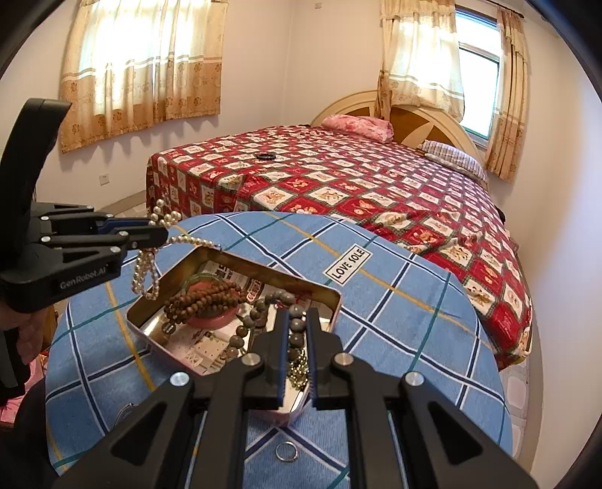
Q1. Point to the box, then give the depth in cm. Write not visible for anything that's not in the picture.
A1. x=262, y=269, 28.4 cm

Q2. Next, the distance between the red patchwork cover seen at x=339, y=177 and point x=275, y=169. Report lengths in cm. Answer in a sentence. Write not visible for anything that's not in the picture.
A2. A straight line from the red patchwork cover seen at x=339, y=177 to point x=275, y=169 would be 20.9 cm long.

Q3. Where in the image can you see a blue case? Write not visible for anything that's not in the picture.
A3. not visible

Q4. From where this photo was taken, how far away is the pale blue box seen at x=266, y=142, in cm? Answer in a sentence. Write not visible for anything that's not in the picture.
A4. not visible

